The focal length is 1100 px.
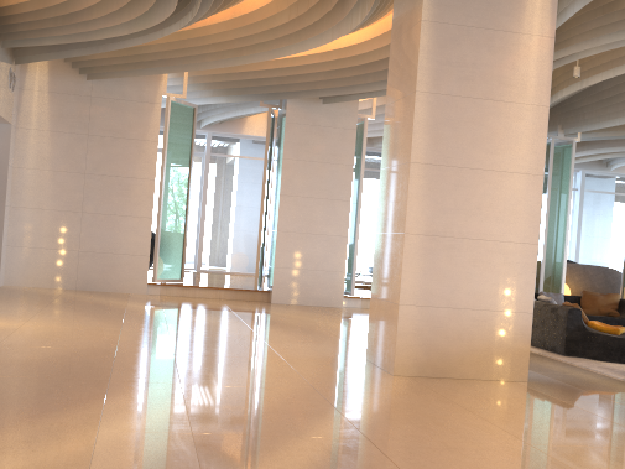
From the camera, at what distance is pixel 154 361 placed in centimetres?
943

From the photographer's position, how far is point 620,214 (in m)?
28.1

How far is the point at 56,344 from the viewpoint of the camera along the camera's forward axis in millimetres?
10258

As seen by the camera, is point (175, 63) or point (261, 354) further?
point (175, 63)

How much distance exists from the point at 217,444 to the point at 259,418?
94 centimetres

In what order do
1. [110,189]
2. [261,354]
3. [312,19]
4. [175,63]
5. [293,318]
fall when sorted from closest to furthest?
[261,354], [312,19], [293,318], [175,63], [110,189]

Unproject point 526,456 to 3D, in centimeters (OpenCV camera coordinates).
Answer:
(121, 125, 610)

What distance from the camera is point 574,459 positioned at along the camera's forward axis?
607 cm

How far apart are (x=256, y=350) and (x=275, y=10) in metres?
4.63

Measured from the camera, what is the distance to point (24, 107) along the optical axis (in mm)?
18728

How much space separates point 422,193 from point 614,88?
8717 mm

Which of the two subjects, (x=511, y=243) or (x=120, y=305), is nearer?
(x=511, y=243)

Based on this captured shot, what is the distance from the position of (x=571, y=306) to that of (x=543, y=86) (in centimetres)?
388

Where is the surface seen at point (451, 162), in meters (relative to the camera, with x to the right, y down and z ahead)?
(1.22, -0.63, 9.64)

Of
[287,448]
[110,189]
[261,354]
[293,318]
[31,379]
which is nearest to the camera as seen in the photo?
[287,448]

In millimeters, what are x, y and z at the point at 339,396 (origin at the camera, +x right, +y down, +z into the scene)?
(202, 1186, 8035)

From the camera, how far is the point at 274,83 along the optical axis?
18476 mm

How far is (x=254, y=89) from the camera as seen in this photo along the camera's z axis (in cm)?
1925

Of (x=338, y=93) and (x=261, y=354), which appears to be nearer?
(x=261, y=354)

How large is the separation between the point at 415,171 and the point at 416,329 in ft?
4.57

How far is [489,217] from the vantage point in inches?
382

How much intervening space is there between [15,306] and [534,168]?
24.8 ft

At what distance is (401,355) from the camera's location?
9581mm
